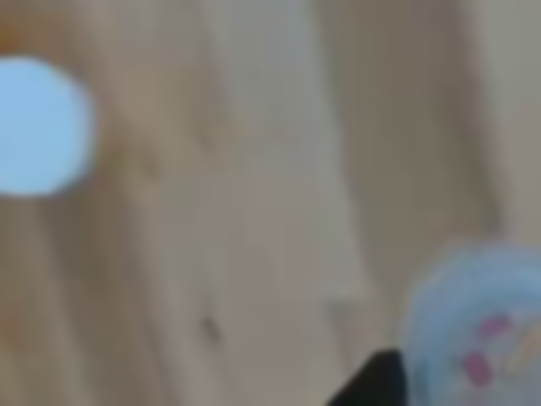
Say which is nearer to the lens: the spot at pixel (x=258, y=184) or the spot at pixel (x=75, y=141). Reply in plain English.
Looks like the spot at pixel (x=75, y=141).
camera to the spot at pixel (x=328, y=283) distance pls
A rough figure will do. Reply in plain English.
Somewhere near 33 cm.
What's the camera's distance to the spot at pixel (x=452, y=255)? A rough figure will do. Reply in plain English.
Approximately 33 cm.
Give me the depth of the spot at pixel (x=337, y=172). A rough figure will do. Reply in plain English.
The spot at pixel (x=337, y=172) sits about 33 cm away.
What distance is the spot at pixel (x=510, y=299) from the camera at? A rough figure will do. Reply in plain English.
The depth is 9 cm.
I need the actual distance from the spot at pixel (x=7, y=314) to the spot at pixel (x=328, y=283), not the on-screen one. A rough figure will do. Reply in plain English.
About 14 cm.
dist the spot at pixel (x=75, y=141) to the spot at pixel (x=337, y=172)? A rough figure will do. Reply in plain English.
Straight line: 11 cm.
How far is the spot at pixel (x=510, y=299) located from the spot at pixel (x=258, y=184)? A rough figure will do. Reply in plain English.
My estimate is 24 cm.
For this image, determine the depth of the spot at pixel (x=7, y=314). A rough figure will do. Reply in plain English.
Around 34 cm.
